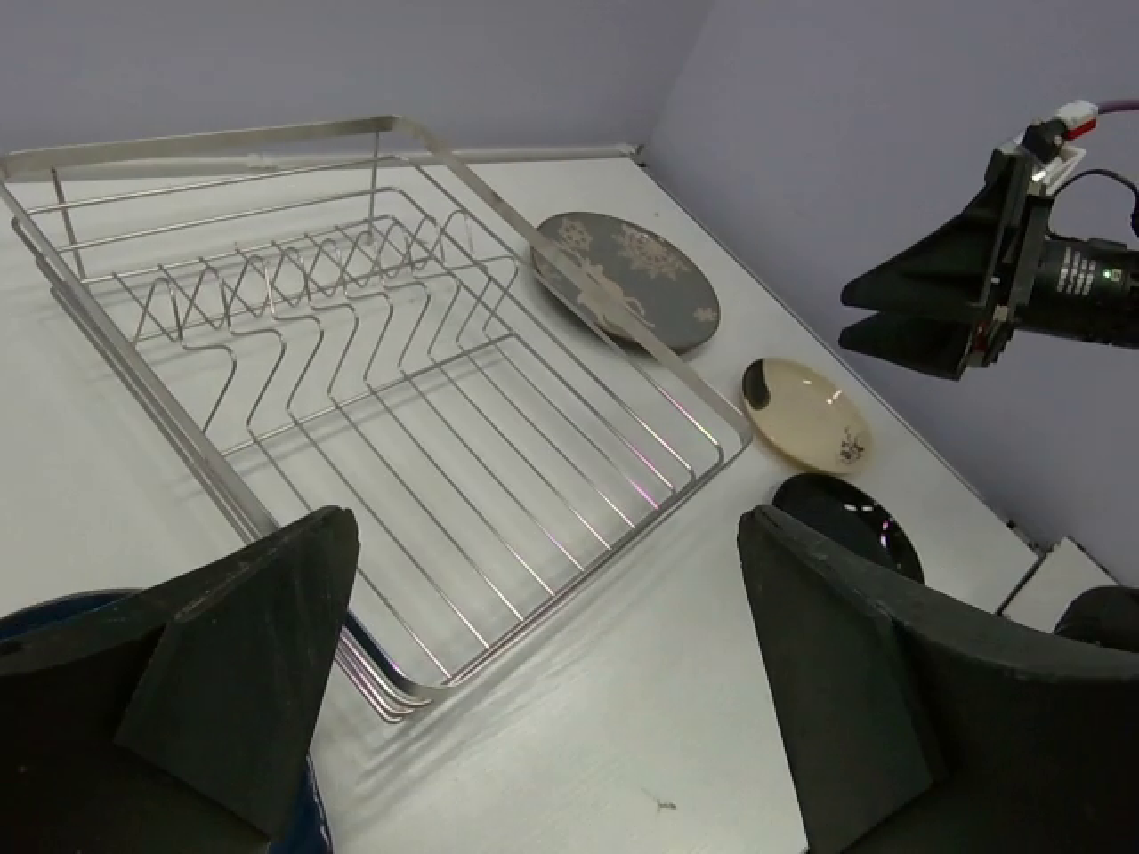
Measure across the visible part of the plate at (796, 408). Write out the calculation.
Actual span ≈ 14.9 cm
Edges: (752, 363), (858, 469)
Span in pixels = sqrt((858 - 752)^2 + (469 - 363)^2) = 150 px
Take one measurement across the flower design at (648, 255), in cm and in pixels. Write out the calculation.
Actual span ≈ 8.0 cm
Edges: (617, 235), (676, 274)
Span in pixels = sqrt((676 - 617)^2 + (274 - 235)^2) = 71 px
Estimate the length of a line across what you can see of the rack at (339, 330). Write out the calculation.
Actual span ≈ 29.6 cm
Edges: (183, 459), (510, 207)
Span in pixels = sqrt((510 - 183)^2 + (459 - 207)^2) = 413 px
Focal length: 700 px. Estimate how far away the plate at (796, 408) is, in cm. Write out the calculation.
Depth = focal length * actual span / span in pixels = 700 * 14.9 / 150 = 69.5 cm
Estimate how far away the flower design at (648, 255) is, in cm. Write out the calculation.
Depth = focal length * actual span / span in pixels = 700 * 8.0 / 71 = 78.9 cm
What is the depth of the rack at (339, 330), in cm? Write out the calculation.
Depth = focal length * actual span / span in pixels = 700 * 29.6 / 413 = 50.2 cm
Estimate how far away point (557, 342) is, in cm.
64.3
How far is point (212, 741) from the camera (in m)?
0.090
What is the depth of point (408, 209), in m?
0.695
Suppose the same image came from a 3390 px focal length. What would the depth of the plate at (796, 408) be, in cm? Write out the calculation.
Depth = focal length * actual span / span in pixels = 3390 * 14.9 / 150 = 336.7 cm
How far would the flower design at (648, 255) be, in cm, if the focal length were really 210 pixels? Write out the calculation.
Depth = focal length * actual span / span in pixels = 210 * 8.0 / 71 = 23.7 cm
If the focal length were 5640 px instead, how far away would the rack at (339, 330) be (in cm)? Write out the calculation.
Depth = focal length * actual span / span in pixels = 5640 * 29.6 / 413 = 404.2 cm
